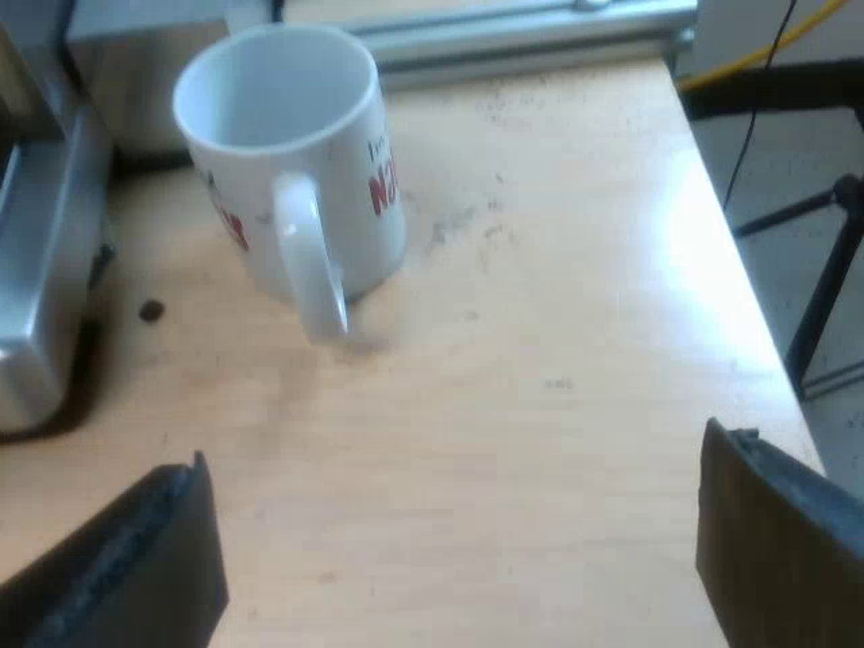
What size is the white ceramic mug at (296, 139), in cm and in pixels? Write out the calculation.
Physical size ≈ 12.2 cm
Edges: (247, 30), (366, 292)
Size in pixels = √((366 - 247)² + (292 - 30)²) = 288 px
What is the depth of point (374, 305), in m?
0.376
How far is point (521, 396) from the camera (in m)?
0.340
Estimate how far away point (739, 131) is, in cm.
149.7
